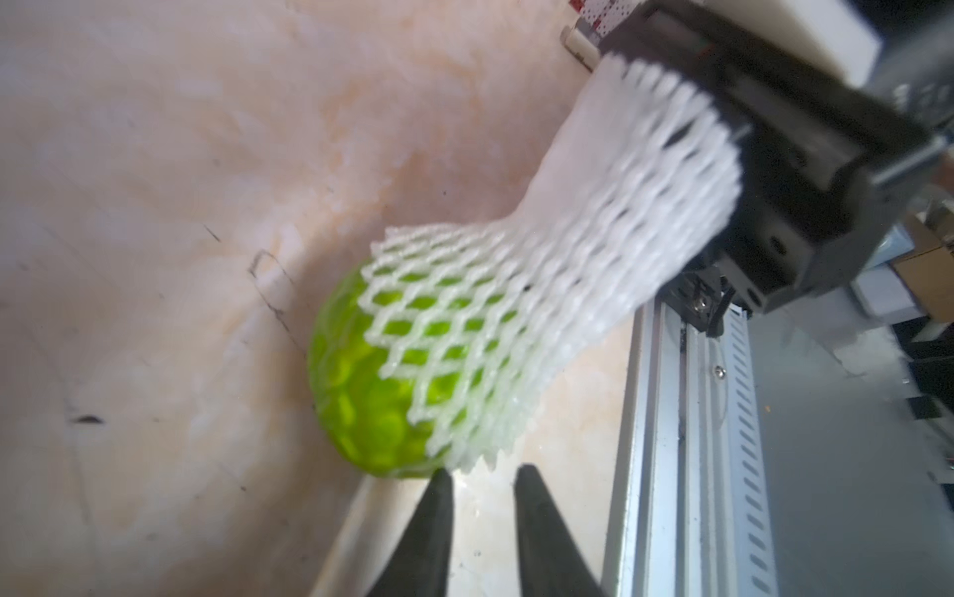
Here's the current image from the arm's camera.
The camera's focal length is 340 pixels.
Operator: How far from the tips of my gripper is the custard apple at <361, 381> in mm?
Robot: 44 millimetres.
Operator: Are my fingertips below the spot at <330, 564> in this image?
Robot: No.
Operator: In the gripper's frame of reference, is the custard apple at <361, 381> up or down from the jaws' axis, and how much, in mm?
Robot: Up 28 millimetres.
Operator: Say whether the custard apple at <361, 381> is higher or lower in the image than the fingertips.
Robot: Higher.
